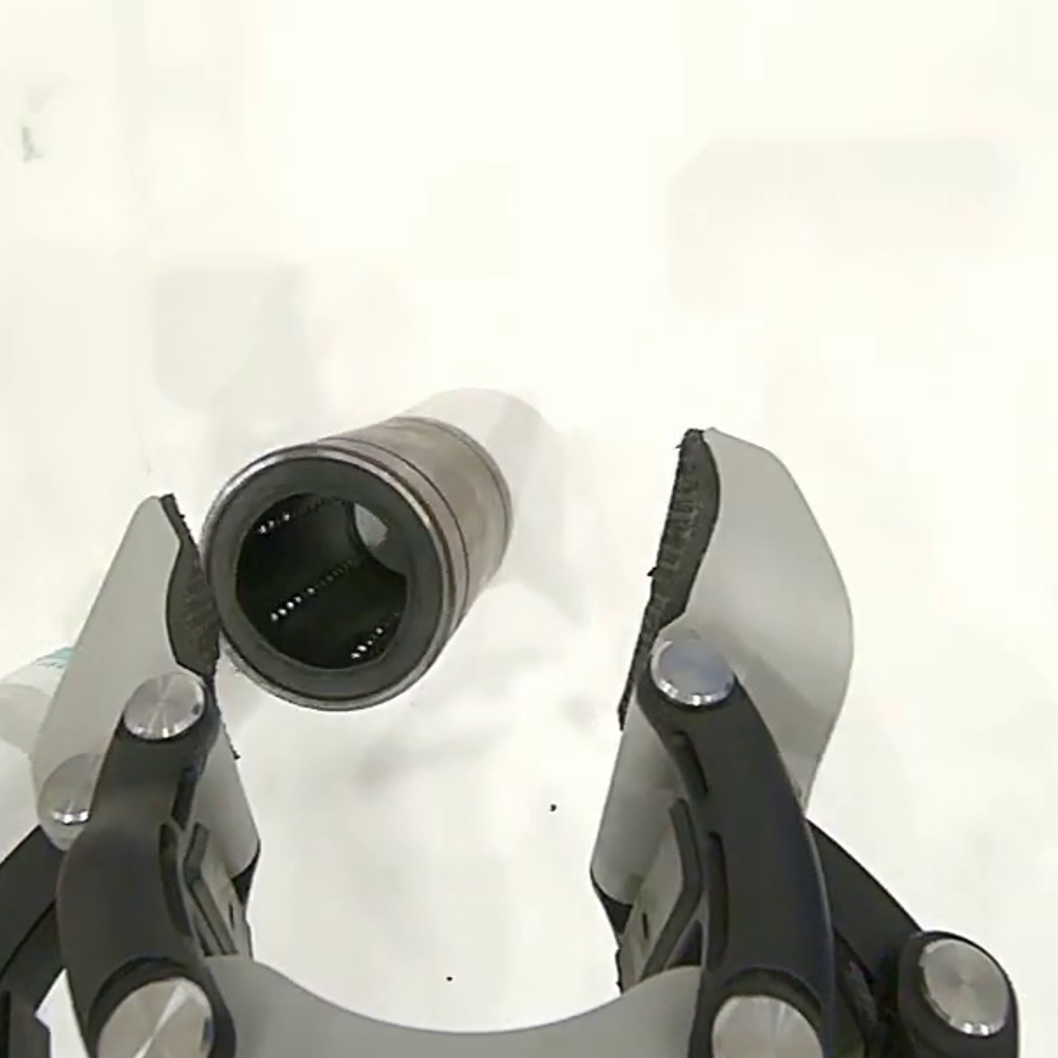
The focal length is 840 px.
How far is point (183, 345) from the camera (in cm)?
22.9
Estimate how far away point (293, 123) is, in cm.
21.4
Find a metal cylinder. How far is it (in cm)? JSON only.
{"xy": [412, 510], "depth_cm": 14.8}
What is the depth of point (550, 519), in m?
0.217
